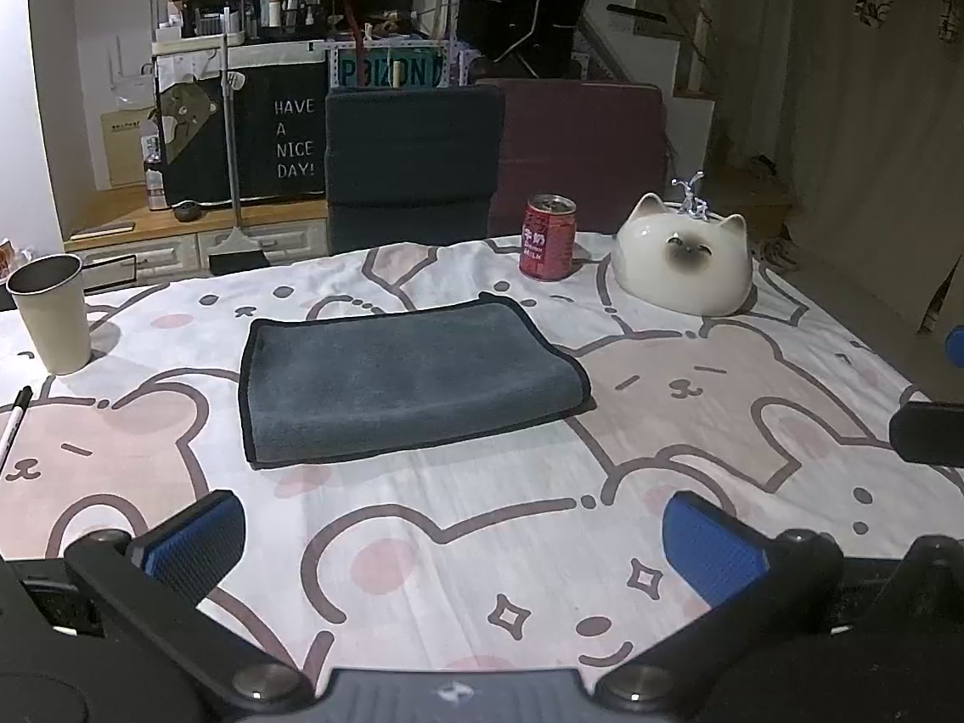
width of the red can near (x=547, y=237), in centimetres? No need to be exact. About 6 cm.
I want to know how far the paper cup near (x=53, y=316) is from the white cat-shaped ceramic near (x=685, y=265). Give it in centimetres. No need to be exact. About 67 cm.
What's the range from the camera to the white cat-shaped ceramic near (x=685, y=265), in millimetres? About 681 mm.
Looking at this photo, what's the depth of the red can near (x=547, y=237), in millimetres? About 727 mm.
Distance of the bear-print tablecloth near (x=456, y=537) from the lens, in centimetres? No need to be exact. About 43 cm.
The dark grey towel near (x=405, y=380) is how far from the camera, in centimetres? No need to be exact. About 56 cm.
